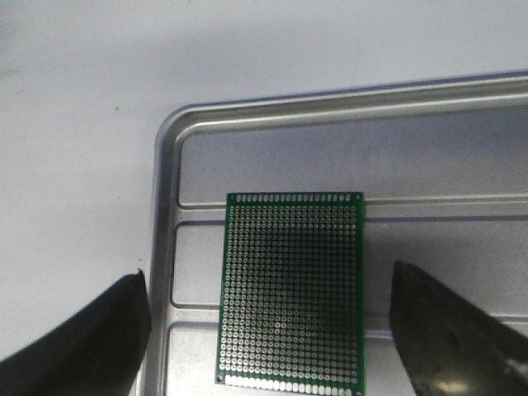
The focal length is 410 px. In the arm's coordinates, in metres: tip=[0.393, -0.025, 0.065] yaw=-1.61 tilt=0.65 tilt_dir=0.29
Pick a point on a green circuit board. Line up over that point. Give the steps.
Green circuit board: at (290, 289)
Going straight down, the gripper lands at: (304, 297)
Offset right in the image ≈ -0.005 m
Offset up in the image ≈ 0.004 m
Image right, in the arm's axes = (cos(yaw), sin(yaw)) = (cos(-1.61), sin(-1.61)) = (-0.039, -0.999)
Image up, in the arm's axes = (-sin(yaw), cos(yaw)) = (0.999, -0.039)
Move = offset right * image right + offset up * image up = -0.005 * (-0.039, -0.999) + 0.004 * (0.999, -0.039) = (0.004, 0.005) m
New position = tip + move = (0.393, -0.025) + (0.004, 0.005) = (0.397, -0.020) m
Length of the move = sqrt(0.004^2 + 0.005^2) = 0.006 m
Lined up to begin with (within 0.02 m)? 0.006 < 0.02, so yes
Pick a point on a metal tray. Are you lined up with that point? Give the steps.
Metal tray: at (166, 248)
Going straight down, the gripper lands at: (304, 297)
Offset right in the image ≈ -0.064 m
Offset up in the image ≈ 0.024 m
Image right, in the arm's axes = (cos(yaw), sin(yaw)) = (cos(-1.61), sin(-1.61)) = (-0.039, -0.999)
Image up, in the arm's axes = (-sin(yaw), cos(yaw)) = (0.999, -0.039)
Move = offset right * image right + offset up * image up = -0.064 * (-0.039, -0.999) + 0.024 * (0.999, -0.039) = (0.026, 0.063) m
New position = tip + move = (0.393, -0.025) + (0.026, 0.063) = (0.419, 0.038) m
Length of the move = sqrt(0.026^2 + 0.063^2) = 0.068 m
Lined up (within 0.02 m)? 0.068 >= 0.02, so no
